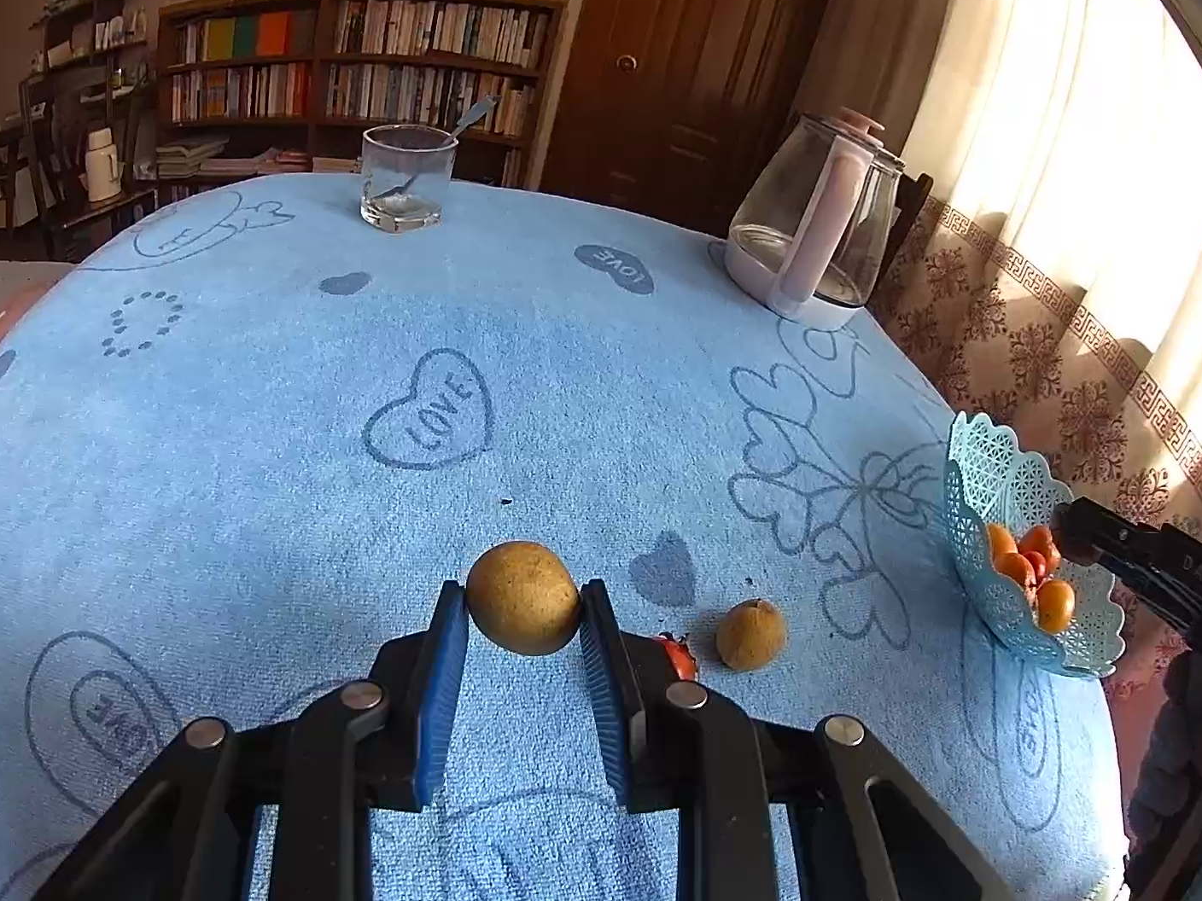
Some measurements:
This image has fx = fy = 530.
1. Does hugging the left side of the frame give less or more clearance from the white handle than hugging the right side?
More
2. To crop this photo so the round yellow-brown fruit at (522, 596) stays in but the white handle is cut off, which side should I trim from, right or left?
Right
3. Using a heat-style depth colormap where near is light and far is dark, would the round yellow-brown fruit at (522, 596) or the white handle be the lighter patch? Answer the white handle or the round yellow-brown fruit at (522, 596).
The round yellow-brown fruit
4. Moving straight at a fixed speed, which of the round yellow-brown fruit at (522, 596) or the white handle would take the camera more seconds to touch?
The white handle
